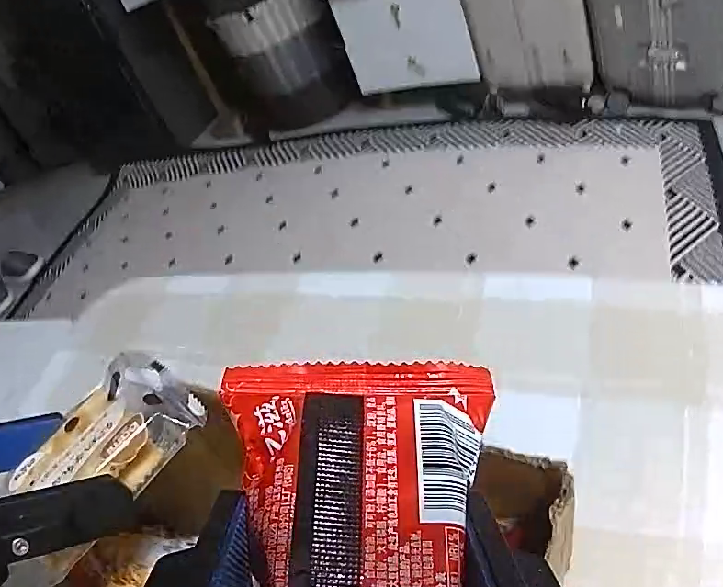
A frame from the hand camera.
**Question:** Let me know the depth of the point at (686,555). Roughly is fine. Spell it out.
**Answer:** twenty-two centimetres

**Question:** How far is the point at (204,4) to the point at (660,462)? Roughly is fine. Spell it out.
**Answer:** one hundred eighty-one centimetres

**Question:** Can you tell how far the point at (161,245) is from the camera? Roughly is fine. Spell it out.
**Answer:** one hundred sixty centimetres

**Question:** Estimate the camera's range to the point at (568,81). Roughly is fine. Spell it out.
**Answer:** one hundred thirty-seven centimetres

